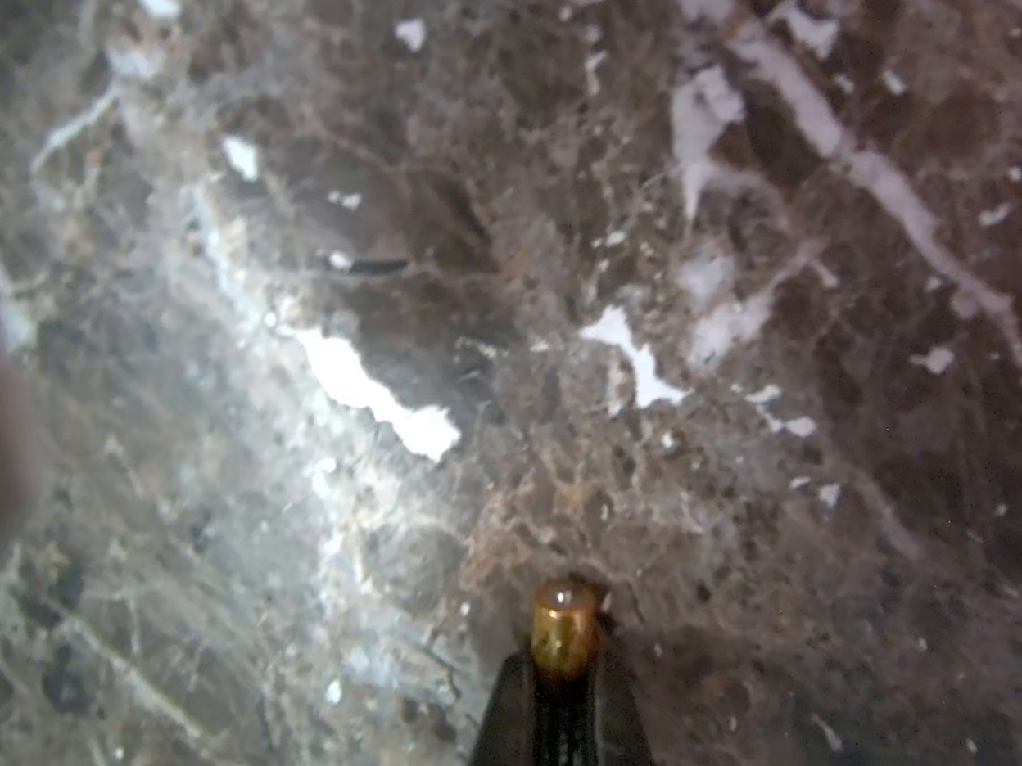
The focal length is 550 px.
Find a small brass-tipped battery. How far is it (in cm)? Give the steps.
Location: (563, 619)
Endpoints: (531, 628), (603, 634)
Size in the image = sqrt((603 - 531)^2 + (634 - 628)^2) = 72 px
Physical size ≈ 1.2 cm
Distance = focal length * physical size / size in the image = 550 * 1.2 / 72 = 9.2 cm
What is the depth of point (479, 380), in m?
0.094
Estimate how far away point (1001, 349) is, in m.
0.091
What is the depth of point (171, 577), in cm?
9.8
